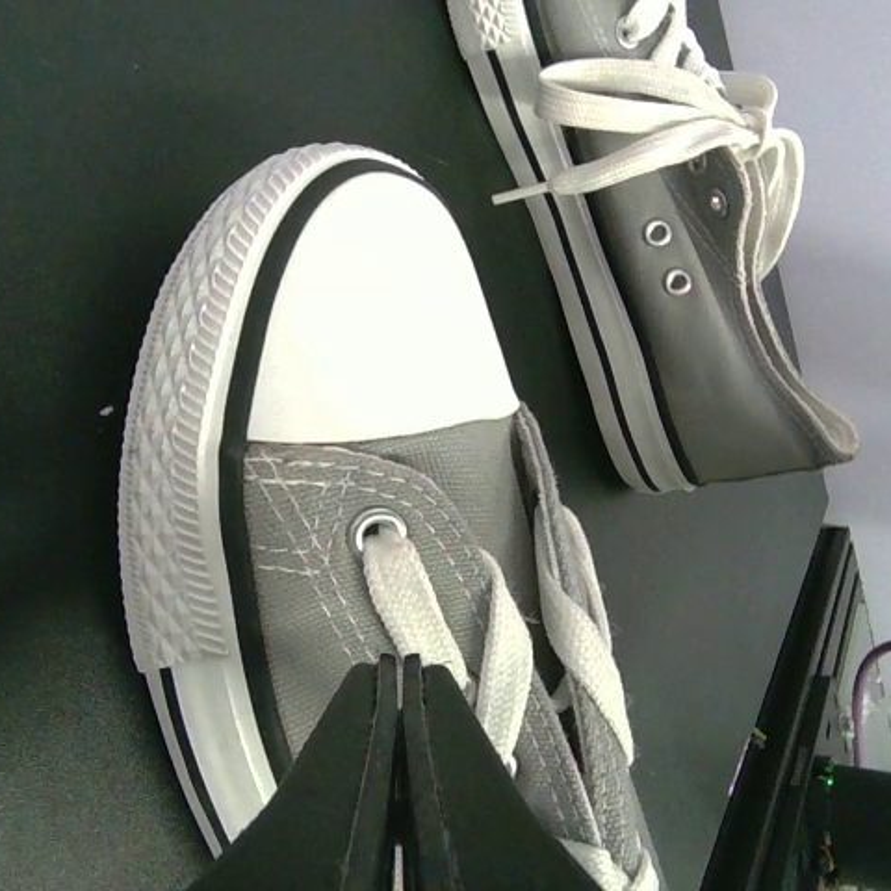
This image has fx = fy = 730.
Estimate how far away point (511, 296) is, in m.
0.24
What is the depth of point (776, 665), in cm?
45.4
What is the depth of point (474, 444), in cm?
13.7
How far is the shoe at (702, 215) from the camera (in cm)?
24.1
